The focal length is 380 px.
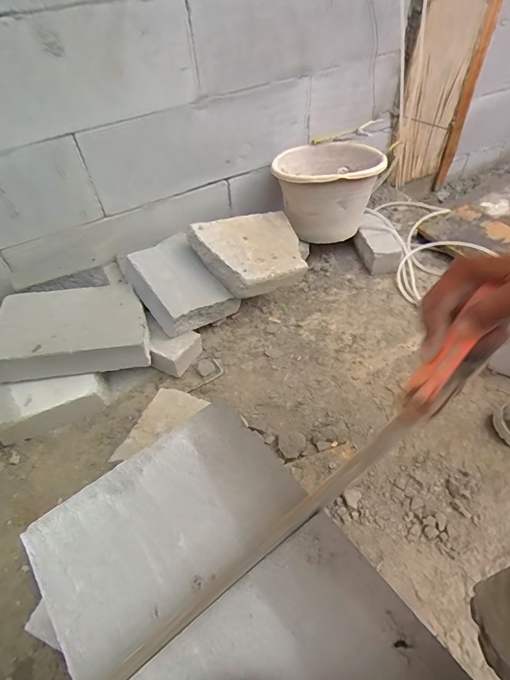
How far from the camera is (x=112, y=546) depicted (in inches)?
11.65

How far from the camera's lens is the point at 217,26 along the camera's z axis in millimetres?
834

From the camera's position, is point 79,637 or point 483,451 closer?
point 79,637

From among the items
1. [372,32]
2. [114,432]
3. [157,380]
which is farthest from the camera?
[372,32]

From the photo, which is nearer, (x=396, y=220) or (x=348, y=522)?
(x=348, y=522)

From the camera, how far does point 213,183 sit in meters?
1.088

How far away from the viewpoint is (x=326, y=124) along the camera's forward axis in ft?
3.677

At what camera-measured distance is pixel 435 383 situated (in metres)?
0.296

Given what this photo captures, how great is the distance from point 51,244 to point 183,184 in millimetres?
379

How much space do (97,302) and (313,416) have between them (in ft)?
1.800

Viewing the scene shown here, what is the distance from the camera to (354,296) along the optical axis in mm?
1068

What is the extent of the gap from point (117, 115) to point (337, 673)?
3.323ft

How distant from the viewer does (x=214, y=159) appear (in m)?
1.034

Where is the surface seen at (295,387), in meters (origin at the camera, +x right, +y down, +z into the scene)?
(0.092, 0.107, 0.873)

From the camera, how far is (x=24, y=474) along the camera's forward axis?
0.781 m

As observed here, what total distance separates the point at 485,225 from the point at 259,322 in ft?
2.513

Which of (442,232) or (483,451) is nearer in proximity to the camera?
(483,451)

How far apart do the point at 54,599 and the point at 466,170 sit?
1973 millimetres

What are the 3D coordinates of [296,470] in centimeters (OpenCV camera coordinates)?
(7.8, 24.8, 72.7)

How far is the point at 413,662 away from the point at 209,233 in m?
0.835

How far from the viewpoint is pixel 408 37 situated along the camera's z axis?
3.468 feet

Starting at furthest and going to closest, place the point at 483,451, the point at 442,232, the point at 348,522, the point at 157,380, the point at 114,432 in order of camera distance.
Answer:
the point at 442,232 → the point at 157,380 → the point at 114,432 → the point at 483,451 → the point at 348,522

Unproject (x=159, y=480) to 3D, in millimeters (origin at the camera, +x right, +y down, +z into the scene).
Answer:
(-82, 120, 327)
